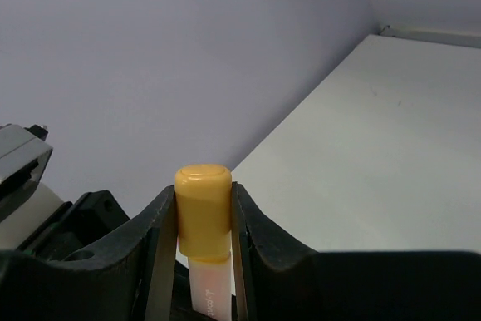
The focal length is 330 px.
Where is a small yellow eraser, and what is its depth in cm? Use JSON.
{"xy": [203, 185], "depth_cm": 12.9}
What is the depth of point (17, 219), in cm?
17.4
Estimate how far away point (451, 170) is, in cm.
41.0
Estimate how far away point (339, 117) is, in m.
0.576
